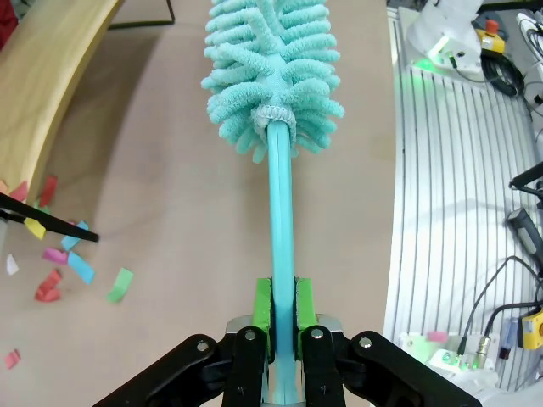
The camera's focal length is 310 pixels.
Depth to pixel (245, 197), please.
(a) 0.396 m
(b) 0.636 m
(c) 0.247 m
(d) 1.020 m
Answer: (a)
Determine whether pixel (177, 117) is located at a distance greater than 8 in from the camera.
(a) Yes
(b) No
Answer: (a)
